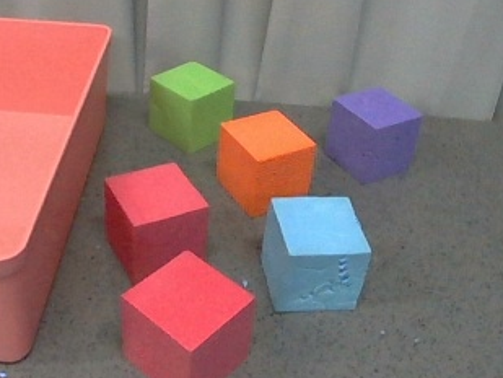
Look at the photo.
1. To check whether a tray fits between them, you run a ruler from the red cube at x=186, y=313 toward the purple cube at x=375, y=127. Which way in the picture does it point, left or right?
Right
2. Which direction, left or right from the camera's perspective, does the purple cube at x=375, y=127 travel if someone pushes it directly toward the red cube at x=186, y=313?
Left
